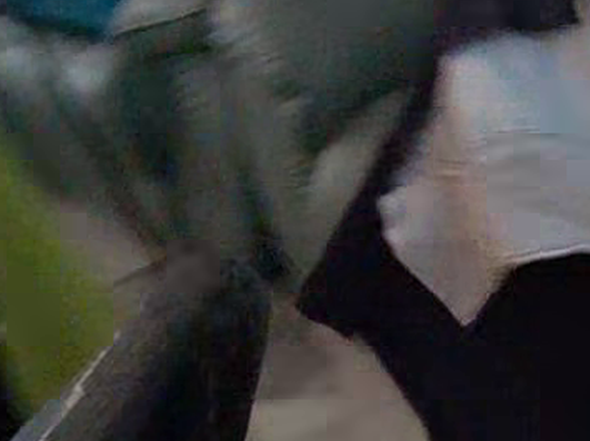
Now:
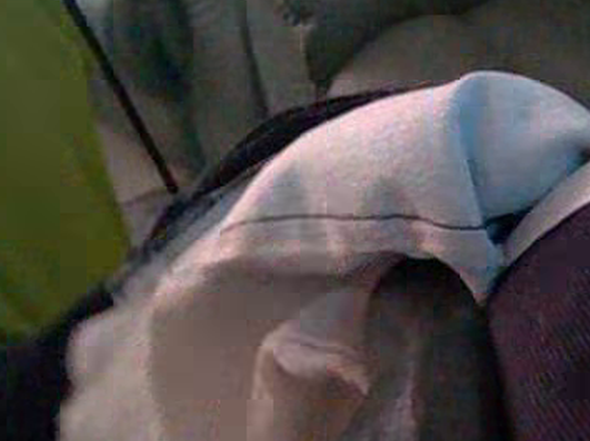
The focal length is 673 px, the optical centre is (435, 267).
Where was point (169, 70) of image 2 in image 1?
[158, 151]
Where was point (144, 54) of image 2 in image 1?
[133, 136]
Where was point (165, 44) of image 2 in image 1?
[155, 126]
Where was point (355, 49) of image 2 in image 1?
[340, 124]
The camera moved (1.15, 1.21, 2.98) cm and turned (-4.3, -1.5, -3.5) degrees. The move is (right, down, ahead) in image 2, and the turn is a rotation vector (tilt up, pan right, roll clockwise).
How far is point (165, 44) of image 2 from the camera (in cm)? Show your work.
Match in image 1: (155, 126)
Lens distortion: small
Without the rotation = (155, 126) rotated by (4.3, 1.5, 3.5) degrees = (181, 58)
Parallax in x = 181 - 165 = 16 px
Pixels from centre = 181 - 435 = -254 px
Depth = (focal length * move right - pixels from centre * move ahead) / parallax = (673 * 1.15 - (-254) * 2.98) / 16 = (773.95 - (-756.92)) / 16 = 1530.87 / 16 = 95.7 cm
